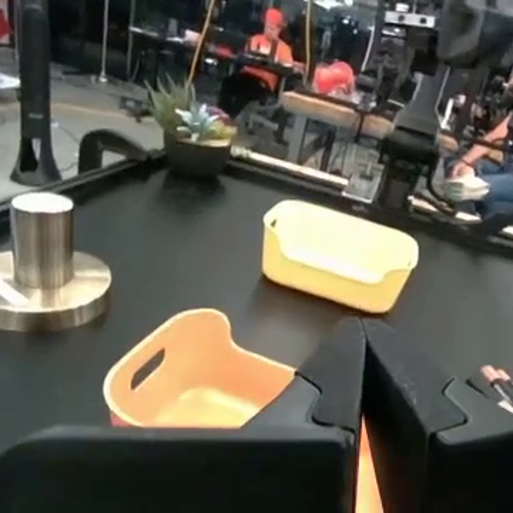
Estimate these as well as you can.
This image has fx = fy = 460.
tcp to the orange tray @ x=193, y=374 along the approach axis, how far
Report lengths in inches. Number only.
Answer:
6.1
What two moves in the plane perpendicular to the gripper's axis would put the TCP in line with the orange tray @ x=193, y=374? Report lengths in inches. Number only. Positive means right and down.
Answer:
-3.6, 4.4
